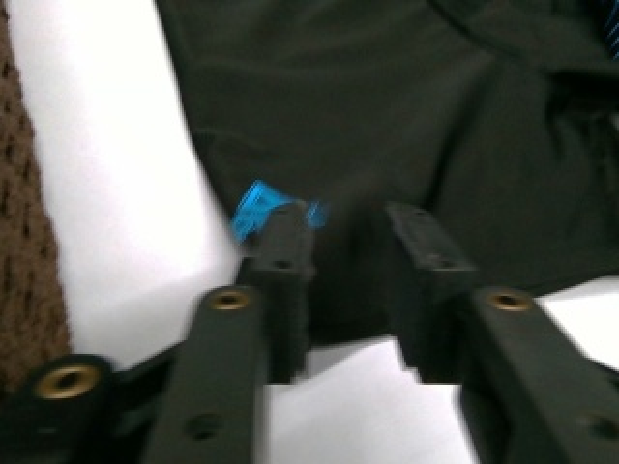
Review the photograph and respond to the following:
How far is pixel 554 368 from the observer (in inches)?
2.16

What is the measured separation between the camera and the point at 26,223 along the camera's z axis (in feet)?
0.455

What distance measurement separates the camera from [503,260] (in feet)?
0.572

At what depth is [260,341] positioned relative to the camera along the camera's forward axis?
66mm

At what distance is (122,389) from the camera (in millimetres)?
63

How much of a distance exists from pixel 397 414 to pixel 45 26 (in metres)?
0.243

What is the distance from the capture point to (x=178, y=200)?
170 mm

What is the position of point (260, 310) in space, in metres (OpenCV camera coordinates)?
(-0.008, 0.013, 0.071)

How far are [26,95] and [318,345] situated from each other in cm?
16.9

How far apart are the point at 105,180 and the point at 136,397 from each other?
12.7 centimetres

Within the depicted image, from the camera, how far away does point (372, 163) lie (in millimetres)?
193

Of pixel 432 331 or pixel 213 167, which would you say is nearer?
pixel 432 331

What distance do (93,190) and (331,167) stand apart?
9.9 centimetres

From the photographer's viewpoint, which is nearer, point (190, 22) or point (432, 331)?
point (432, 331)

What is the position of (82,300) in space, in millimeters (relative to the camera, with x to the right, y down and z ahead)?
(-78, 24, 145)

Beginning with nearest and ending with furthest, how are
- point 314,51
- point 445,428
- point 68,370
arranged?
1. point 68,370
2. point 445,428
3. point 314,51

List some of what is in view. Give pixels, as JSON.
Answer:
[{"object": "blue logo", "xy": [260, 205]}]

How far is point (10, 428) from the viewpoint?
51 mm
